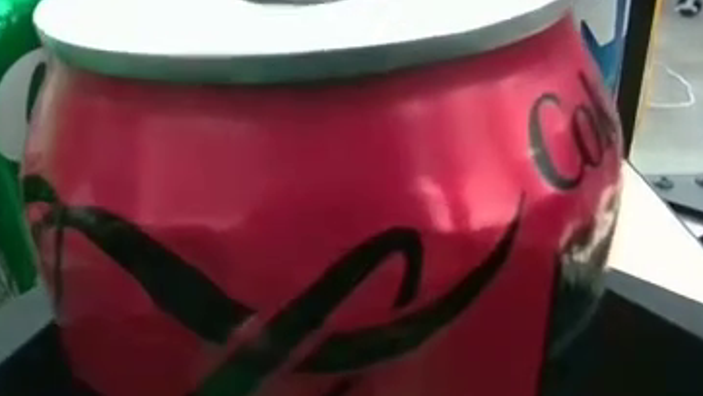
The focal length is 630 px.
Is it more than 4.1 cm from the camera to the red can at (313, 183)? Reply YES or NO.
YES.
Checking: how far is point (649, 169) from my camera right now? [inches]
83.8 in.
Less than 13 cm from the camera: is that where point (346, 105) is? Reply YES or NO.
YES.
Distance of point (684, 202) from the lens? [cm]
30.8 cm.
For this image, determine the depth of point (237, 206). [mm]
54 mm.
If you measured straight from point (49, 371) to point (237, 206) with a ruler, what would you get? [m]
0.042 m.
